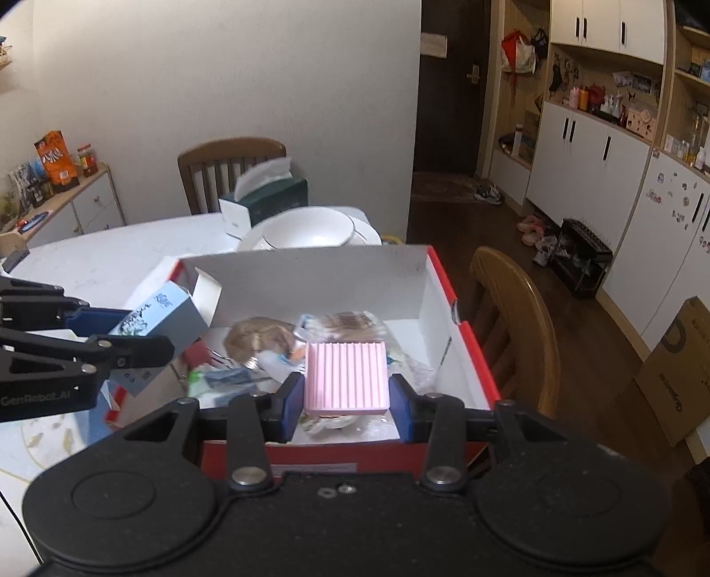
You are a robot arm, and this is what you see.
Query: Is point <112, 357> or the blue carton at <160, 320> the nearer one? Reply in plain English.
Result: Comparing point <112, 357> with the blue carton at <160, 320>, the nearer to the camera is point <112, 357>.
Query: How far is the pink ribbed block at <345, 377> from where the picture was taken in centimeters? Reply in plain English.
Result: Seen from the camera, the pink ribbed block at <345, 377> lies at a depth of 15 cm.
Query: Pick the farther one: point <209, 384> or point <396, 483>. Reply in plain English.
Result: For point <209, 384> versus point <396, 483>, the deeper object is point <209, 384>.
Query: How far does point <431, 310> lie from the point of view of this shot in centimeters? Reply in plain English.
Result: Point <431, 310> is at a depth of 35 cm.
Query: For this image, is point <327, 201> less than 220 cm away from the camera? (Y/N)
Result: Y
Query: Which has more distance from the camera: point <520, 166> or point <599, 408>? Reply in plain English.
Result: Between point <599, 408> and point <520, 166>, the greater distance from the camera belongs to point <520, 166>.
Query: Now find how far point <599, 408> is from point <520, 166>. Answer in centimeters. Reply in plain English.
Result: A straight line from point <520, 166> to point <599, 408> would be 193 cm long.
